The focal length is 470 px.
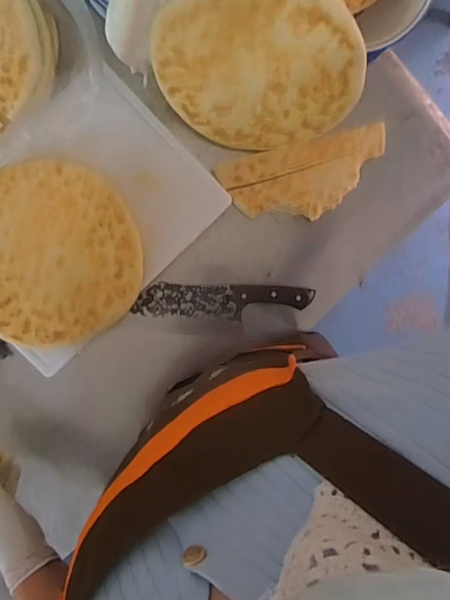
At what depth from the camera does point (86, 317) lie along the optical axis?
0.662 m

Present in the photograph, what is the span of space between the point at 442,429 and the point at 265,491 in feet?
0.341

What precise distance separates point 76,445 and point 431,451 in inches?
23.98

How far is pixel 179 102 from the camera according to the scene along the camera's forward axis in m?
0.638

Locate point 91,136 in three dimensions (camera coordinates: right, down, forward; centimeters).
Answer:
(-18.2, -22.3, 64.0)

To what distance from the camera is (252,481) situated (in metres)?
0.280

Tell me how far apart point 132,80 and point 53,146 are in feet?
0.473

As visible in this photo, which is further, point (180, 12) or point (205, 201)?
point (205, 201)

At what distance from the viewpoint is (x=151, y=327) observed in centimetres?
71.9

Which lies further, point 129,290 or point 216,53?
point 129,290

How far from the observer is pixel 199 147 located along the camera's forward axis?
0.704m

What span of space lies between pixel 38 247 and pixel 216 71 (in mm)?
335

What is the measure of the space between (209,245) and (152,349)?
183 mm

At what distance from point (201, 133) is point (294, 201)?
171 mm

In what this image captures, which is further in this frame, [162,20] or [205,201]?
[205,201]

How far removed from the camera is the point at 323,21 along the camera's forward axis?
509 mm

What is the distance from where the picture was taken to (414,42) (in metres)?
0.871

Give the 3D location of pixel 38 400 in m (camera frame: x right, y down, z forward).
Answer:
(-0.287, 0.155, 0.723)

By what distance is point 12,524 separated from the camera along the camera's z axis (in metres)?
0.551

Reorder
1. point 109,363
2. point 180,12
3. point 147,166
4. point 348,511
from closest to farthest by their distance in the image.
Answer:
1. point 348,511
2. point 180,12
3. point 147,166
4. point 109,363

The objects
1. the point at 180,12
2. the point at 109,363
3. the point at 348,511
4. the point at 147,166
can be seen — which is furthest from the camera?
the point at 109,363

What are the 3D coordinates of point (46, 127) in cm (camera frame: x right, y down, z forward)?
(-24.2, -23.4, 63.6)

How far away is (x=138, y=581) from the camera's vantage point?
274 millimetres
